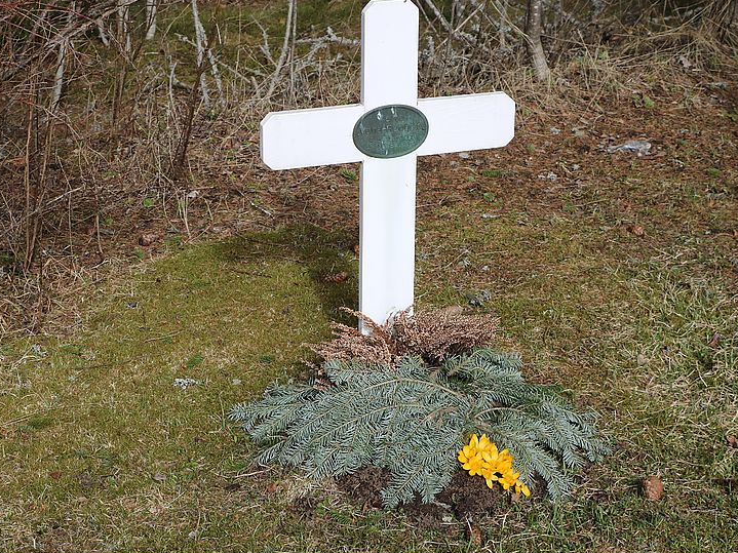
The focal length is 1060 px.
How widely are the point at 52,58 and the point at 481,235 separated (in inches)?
94.0

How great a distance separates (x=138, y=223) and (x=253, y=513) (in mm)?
2617

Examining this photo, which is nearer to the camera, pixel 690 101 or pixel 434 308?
pixel 434 308

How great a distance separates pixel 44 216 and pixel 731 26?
5272mm

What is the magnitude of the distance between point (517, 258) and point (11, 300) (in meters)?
2.48

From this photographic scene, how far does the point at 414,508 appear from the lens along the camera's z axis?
12.0 ft

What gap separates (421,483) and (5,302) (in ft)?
7.74

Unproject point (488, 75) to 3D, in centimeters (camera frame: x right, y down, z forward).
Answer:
(85, -143, 753)

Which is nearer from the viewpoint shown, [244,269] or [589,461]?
[589,461]

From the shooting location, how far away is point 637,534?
140 inches

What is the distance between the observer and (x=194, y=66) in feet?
26.5

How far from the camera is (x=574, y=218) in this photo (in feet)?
19.2

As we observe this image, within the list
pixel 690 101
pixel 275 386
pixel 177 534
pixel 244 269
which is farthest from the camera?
pixel 690 101

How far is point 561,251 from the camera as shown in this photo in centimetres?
547

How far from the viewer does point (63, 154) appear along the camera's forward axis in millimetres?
6099

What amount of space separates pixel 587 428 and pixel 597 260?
5.09 ft

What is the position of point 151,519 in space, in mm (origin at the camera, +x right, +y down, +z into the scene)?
(-748, 837, 3630)

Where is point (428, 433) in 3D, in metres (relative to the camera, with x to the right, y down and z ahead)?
(0.21, 0.55, 3.72)

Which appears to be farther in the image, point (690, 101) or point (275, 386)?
point (690, 101)

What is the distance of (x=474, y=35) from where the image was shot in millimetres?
7634

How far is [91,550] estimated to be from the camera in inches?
137

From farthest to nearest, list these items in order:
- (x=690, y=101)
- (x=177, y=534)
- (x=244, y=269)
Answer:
(x=690, y=101) → (x=244, y=269) → (x=177, y=534)

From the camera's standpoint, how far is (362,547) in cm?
351
